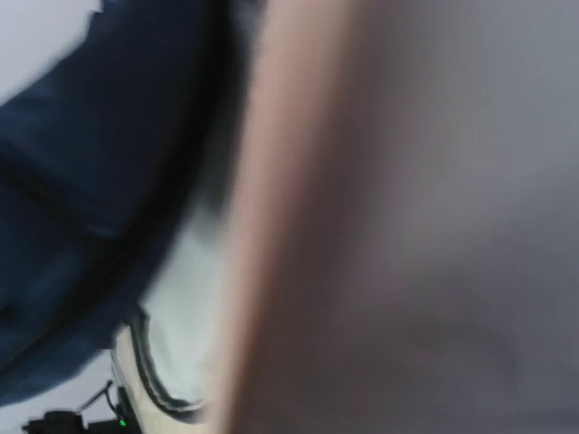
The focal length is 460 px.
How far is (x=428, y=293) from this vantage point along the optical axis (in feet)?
0.448

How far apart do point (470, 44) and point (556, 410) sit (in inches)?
4.21

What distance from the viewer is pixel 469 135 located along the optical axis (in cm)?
13.4

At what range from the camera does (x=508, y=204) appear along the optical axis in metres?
0.122

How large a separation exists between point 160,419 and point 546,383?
0.459m

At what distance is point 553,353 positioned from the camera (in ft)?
0.345

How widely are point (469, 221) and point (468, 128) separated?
0.028 m

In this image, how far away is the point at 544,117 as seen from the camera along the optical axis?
0.109 m

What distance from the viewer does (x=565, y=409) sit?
3.95 inches

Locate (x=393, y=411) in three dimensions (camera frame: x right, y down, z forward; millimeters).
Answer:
(36, 64, 144)

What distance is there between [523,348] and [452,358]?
2.3 cm

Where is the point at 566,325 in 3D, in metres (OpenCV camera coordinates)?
(0.070, 0.027, 0.102)

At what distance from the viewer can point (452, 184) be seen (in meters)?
0.141

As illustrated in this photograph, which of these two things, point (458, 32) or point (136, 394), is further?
point (136, 394)

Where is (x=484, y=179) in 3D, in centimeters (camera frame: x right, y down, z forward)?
(5.9, -1.1, 13.0)

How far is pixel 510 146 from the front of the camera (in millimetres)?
121

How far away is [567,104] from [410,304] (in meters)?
0.074

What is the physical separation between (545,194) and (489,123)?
2.9 cm

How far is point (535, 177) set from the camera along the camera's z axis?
0.115 m

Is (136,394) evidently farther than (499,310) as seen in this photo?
Yes

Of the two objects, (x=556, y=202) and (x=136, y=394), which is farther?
(x=136, y=394)
